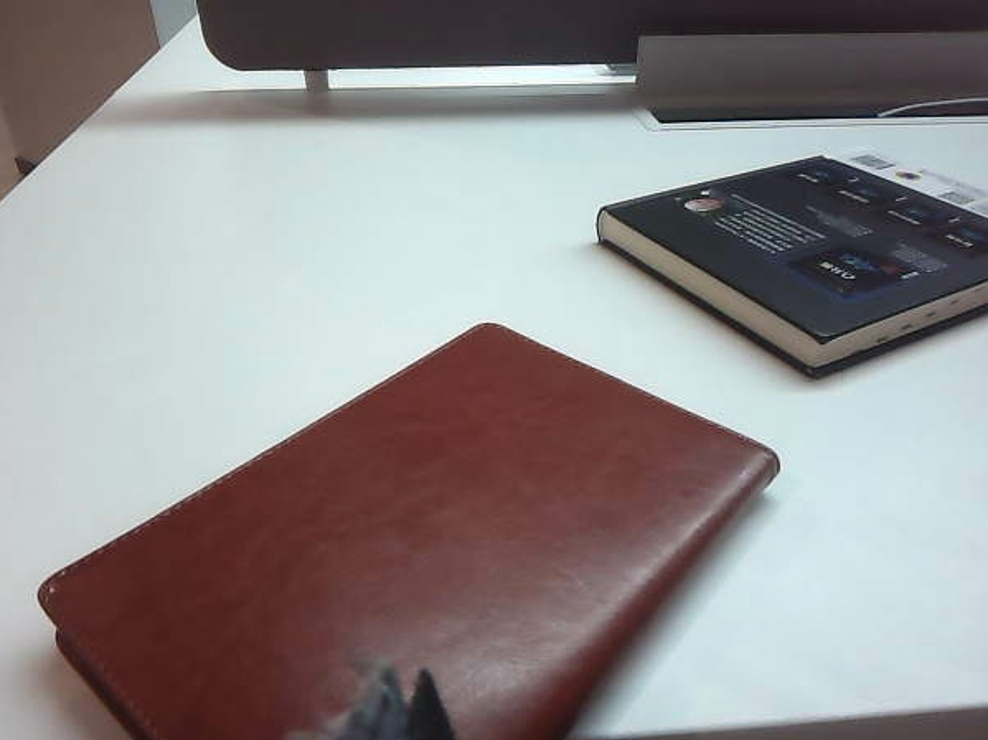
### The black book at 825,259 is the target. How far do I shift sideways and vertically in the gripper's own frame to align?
19.7 centimetres right; 5.3 centimetres down

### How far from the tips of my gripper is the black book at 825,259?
39.1 centimetres

